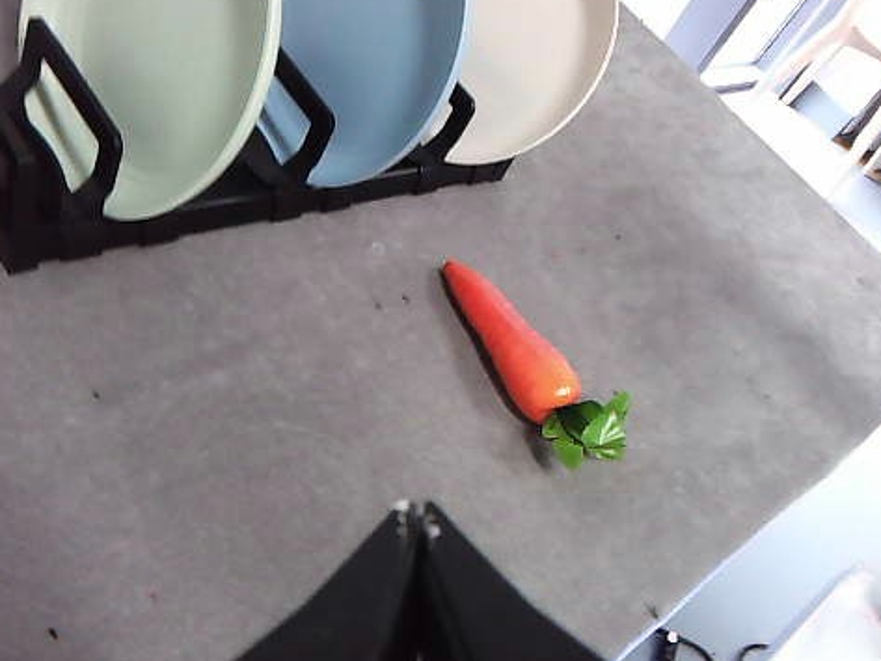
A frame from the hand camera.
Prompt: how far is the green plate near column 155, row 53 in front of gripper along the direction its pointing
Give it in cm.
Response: approximately 39.1 cm

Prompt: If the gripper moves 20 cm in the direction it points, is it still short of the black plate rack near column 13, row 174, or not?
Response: yes

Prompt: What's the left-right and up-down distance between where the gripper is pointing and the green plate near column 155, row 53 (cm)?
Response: left: 14.6 cm, up: 6.7 cm

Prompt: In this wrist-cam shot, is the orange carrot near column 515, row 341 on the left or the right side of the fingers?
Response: right

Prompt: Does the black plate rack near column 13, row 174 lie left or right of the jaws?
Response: left

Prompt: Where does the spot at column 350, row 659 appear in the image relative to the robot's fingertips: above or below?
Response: below

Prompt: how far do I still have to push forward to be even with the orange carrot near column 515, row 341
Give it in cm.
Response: approximately 40.2 cm

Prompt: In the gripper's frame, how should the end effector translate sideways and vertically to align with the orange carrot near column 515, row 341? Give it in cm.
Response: right: 6.4 cm, down: 10.8 cm

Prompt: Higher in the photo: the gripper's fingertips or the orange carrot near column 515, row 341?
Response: the orange carrot near column 515, row 341

